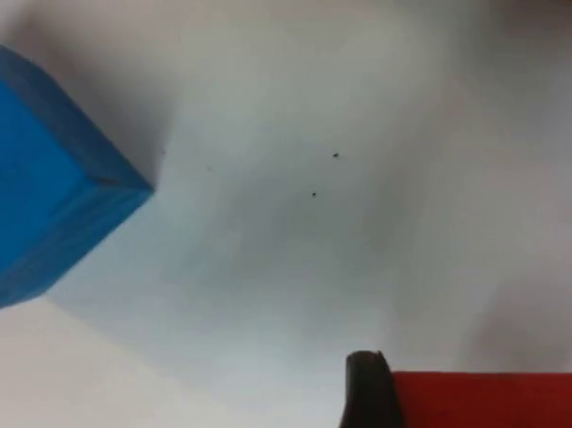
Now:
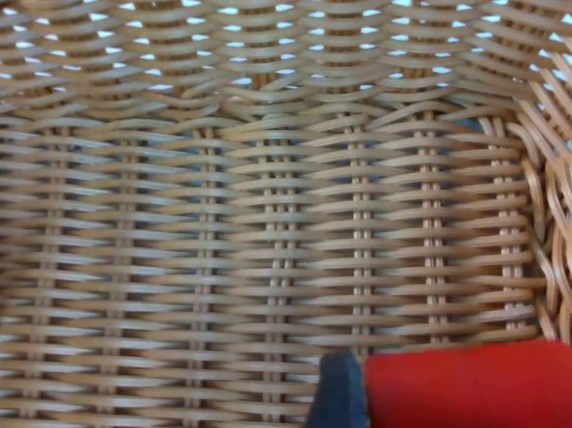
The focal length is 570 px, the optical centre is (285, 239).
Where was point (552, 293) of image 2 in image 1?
out of view
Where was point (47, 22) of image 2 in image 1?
out of view
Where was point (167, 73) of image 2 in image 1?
out of view
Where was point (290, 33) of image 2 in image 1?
out of view
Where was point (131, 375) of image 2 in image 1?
out of view
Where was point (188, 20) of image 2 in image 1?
out of view
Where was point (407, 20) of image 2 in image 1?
out of view
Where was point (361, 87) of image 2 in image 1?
out of view
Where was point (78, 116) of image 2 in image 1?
out of view
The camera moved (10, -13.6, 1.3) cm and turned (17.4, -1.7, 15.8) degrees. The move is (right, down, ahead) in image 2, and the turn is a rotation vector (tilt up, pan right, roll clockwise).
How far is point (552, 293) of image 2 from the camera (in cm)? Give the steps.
Match in image 1: out of view, so can't triangulate
Depth ≈ 16.0 cm
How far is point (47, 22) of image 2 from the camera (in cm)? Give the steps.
Match in image 1: out of view, so can't triangulate
Depth ≈ 16.1 cm
